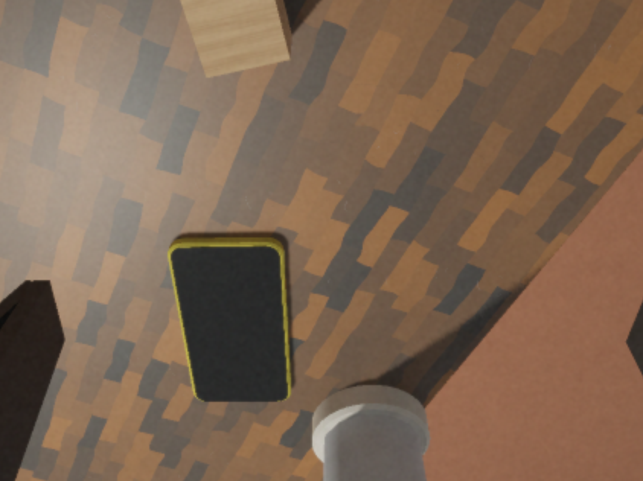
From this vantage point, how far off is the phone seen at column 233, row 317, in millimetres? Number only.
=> 422
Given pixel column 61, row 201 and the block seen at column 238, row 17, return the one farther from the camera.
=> pixel column 61, row 201
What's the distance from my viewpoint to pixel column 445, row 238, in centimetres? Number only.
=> 39.5
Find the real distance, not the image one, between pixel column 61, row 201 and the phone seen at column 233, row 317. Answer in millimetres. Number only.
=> 131
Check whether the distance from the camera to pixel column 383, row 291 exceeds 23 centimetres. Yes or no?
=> Yes
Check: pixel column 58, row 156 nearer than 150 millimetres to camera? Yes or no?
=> No
